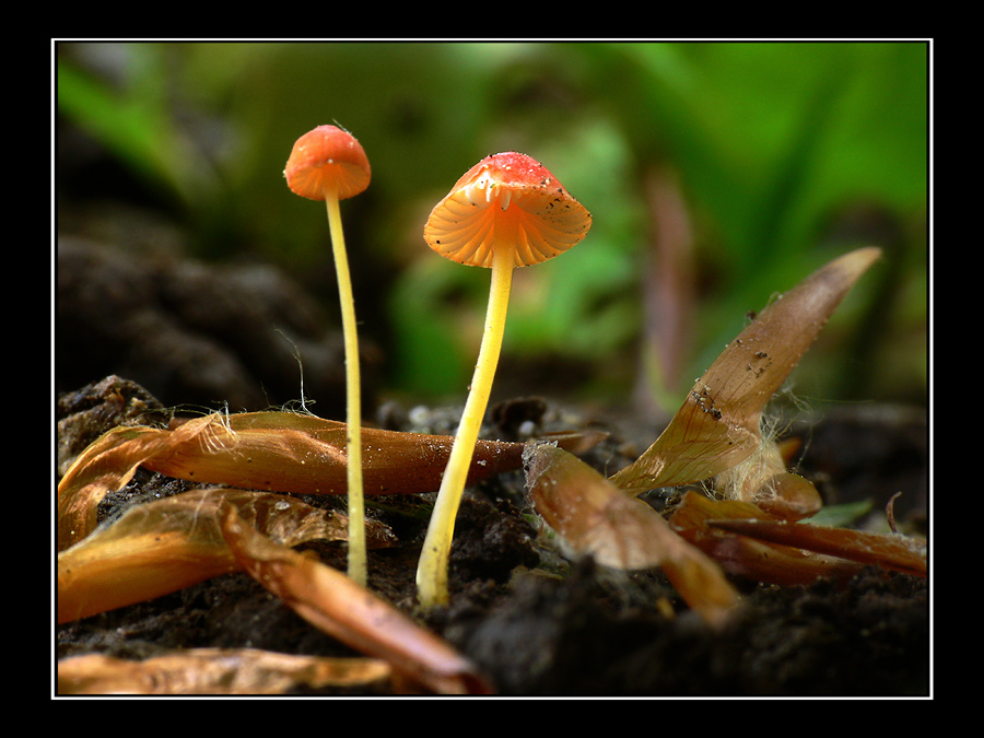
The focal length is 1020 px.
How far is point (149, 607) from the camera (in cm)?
8.3
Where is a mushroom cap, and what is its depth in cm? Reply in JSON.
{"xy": [505, 214], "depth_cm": 8.7}
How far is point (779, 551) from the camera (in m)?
0.086
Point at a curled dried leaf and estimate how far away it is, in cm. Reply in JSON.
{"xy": [264, 460], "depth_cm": 8.7}
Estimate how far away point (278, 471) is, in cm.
8.7
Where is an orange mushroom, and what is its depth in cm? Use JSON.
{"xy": [336, 182], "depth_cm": 8.4}
